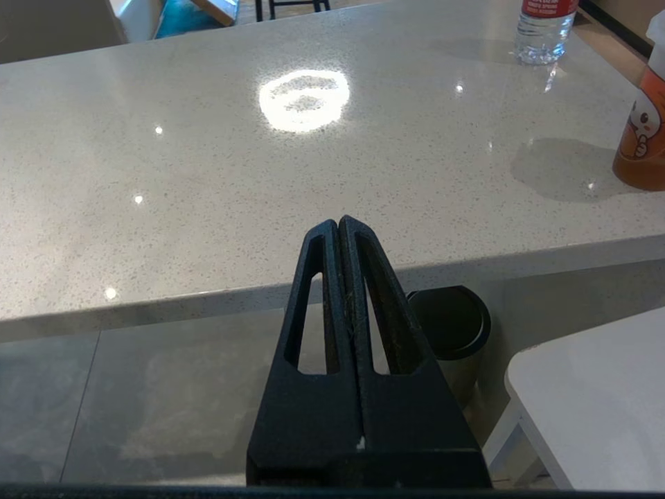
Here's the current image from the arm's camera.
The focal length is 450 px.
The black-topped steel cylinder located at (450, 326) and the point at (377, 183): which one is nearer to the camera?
That would be the point at (377, 183).
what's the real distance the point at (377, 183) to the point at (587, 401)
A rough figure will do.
About 11 inches apart.
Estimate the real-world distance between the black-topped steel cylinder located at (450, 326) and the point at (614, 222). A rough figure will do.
It's about 22 inches.
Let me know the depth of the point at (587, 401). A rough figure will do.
Close to 17 inches.
